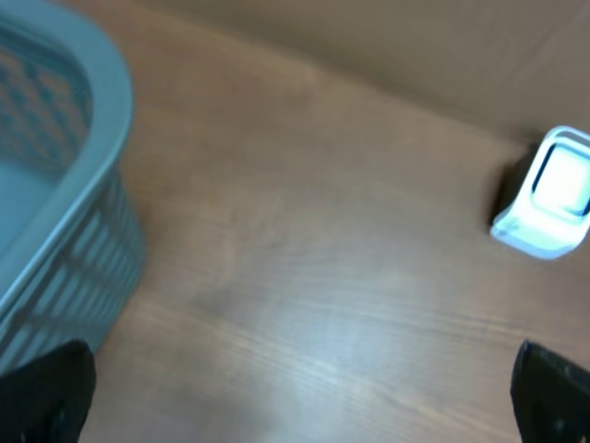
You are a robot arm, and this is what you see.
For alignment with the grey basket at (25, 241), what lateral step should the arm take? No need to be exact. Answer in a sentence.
The sideways correction needed to align the end effector with the grey basket at (25, 241) is 5 inches to the left.
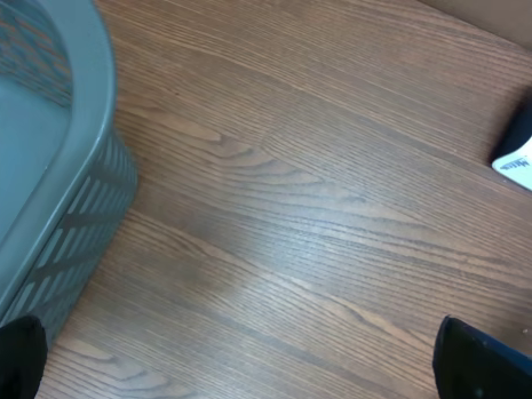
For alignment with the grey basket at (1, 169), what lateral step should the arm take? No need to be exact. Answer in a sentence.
The sideways correction needed to align the end effector with the grey basket at (1, 169) is 11 inches to the left.
